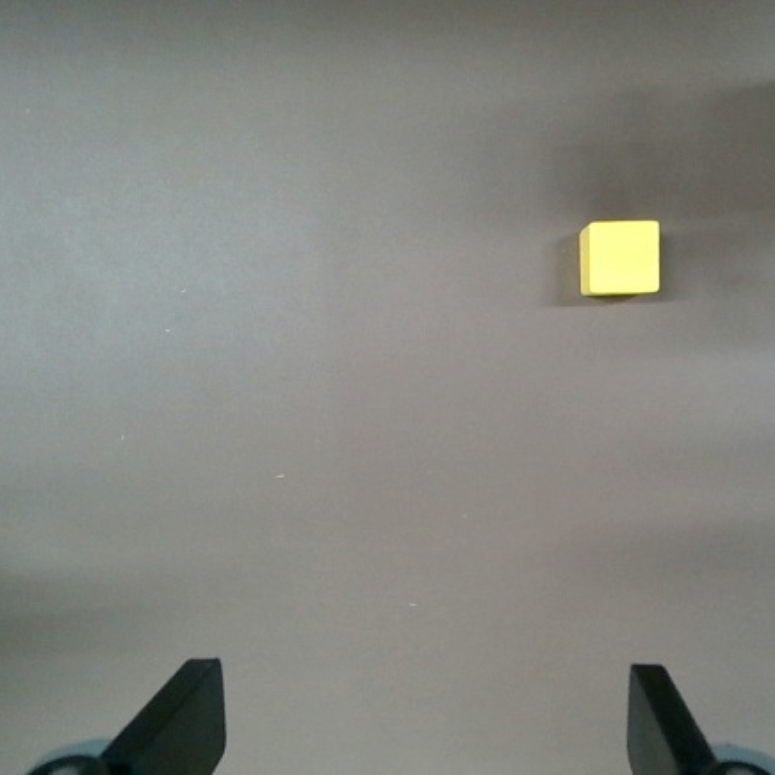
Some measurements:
Compared with 24 millimetres, is the yellow block at (619, 250) narrower? True or false?
false
Must the yellow block at (619, 250) go left or right to be in the horizontal centre of the picture?
left
